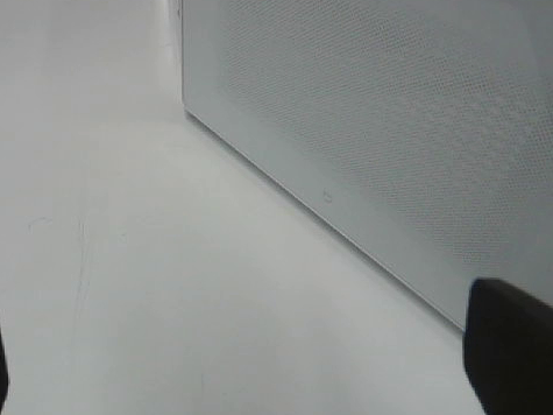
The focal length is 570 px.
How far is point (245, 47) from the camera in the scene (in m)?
0.420

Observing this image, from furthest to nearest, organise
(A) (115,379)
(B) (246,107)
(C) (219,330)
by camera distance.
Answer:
(B) (246,107), (C) (219,330), (A) (115,379)

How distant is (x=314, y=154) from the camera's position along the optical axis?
42.9 centimetres

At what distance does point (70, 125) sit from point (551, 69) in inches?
15.88

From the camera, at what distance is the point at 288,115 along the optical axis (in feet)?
1.398

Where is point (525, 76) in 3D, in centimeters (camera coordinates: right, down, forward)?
(11.5, -6.1, 27.7)

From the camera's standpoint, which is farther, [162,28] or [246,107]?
[162,28]

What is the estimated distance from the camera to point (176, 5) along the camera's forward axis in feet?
2.200

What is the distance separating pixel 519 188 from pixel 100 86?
1.329 feet

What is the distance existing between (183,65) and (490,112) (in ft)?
0.924

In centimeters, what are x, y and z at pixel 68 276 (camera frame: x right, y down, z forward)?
(-15.4, 5.1, 41.7)

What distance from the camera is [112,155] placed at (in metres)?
0.502

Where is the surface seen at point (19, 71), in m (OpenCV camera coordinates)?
(-0.259, -0.137, 0.562)

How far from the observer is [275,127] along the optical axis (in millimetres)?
447

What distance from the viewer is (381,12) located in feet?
1.038

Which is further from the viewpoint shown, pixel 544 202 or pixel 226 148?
pixel 226 148

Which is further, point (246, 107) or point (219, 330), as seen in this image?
point (246, 107)

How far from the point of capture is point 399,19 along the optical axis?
31.0cm

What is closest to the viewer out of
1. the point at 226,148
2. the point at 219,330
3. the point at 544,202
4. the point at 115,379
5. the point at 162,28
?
the point at 544,202

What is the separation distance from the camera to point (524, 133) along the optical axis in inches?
11.55

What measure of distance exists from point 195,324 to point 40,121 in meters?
0.256

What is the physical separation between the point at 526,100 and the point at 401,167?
9.9 centimetres

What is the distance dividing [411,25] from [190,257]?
23.4 cm
